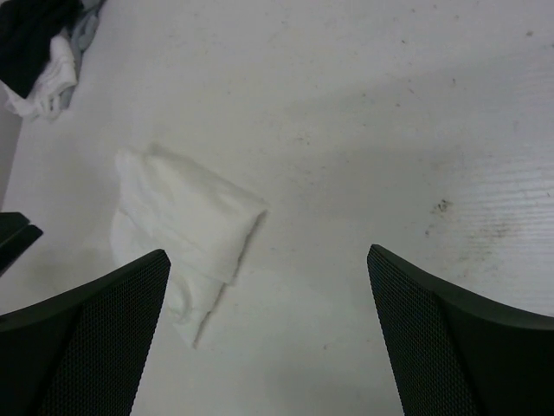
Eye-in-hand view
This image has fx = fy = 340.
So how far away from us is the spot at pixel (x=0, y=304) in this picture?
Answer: 20.6 in
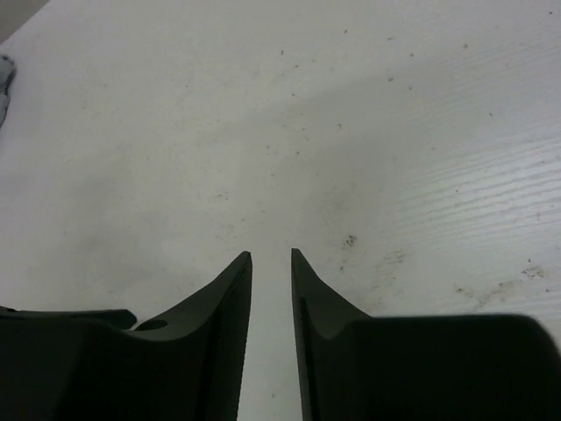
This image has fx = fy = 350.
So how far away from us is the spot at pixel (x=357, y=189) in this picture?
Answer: 8.9 in
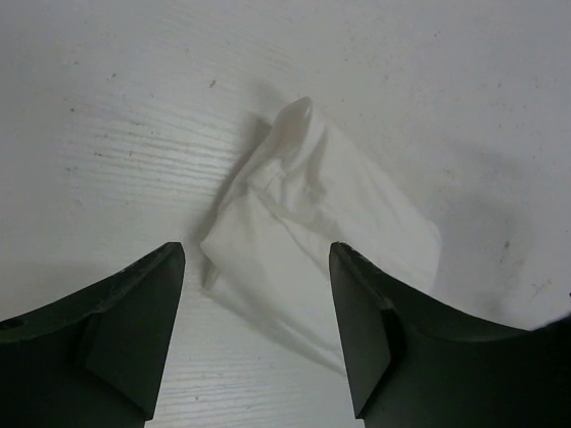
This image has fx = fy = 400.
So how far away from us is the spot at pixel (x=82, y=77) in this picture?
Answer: 7.6 in
